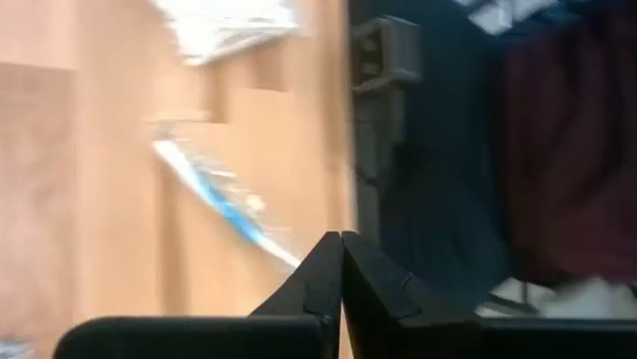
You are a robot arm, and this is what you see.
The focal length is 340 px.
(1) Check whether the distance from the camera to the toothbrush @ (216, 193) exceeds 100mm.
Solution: yes
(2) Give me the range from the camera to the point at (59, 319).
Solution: 187mm
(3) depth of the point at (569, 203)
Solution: 449mm
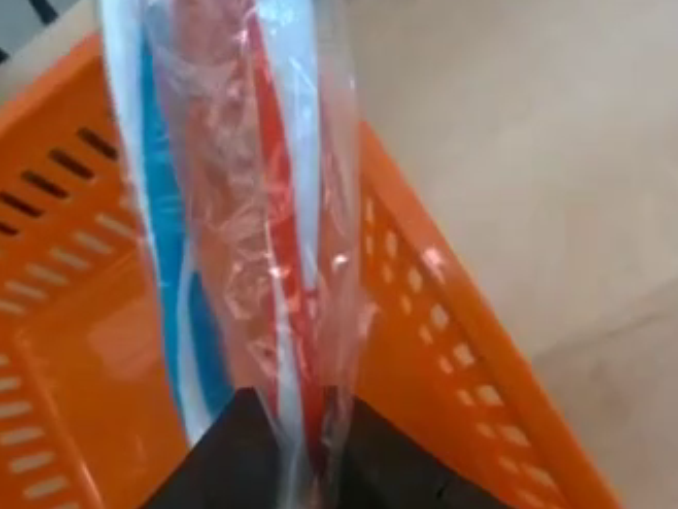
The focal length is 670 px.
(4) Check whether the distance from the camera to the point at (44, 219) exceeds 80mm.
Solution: yes
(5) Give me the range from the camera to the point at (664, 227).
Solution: 142mm
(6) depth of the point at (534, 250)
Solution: 146mm
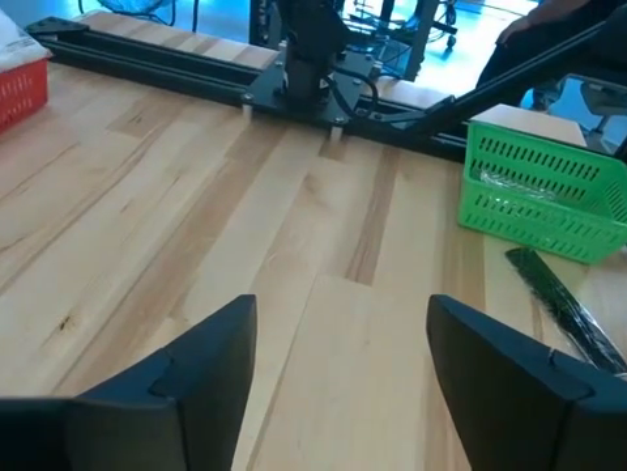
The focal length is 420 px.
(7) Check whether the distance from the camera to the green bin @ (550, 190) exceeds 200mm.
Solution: yes
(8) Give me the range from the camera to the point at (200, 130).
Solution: 468mm
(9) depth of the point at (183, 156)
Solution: 430mm
